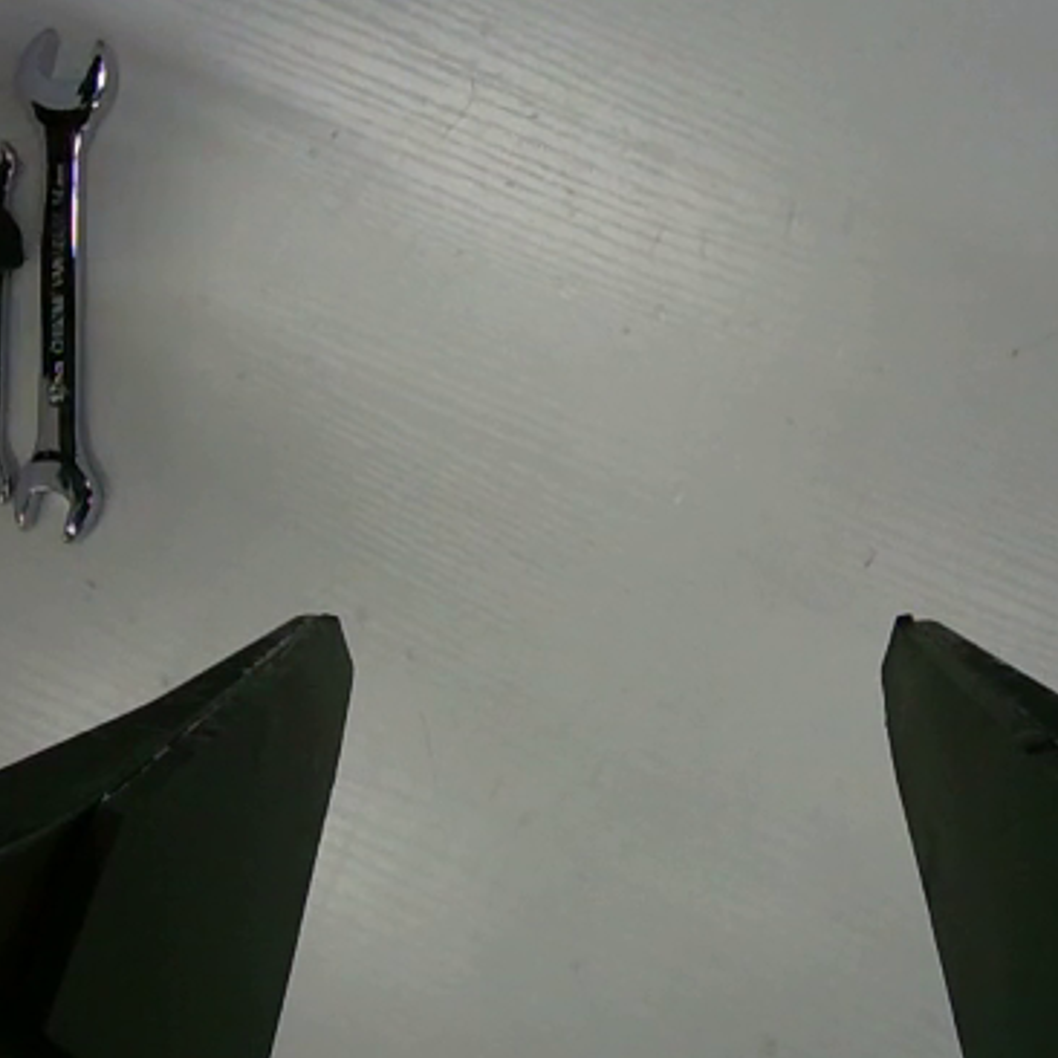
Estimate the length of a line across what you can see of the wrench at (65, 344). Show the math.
Physical size ~ 13.6 cm
Endpoints: (64, 539), (67, 76)
Apparent size = sqrt((67 - 64)**2 + (539 - 76)**2) = 463 px
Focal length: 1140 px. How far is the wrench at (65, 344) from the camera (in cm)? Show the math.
Distance from the camera = focal length * physical size / apparent size = 1140 * 13.6 / 463 = 33.5 cm
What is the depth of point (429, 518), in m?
0.32
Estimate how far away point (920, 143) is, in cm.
31.1
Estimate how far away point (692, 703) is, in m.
0.30
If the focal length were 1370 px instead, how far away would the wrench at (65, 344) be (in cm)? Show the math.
Distance from the camera = focal length * physical size / apparent size = 1370 * 13.6 / 463 = 40.2 cm
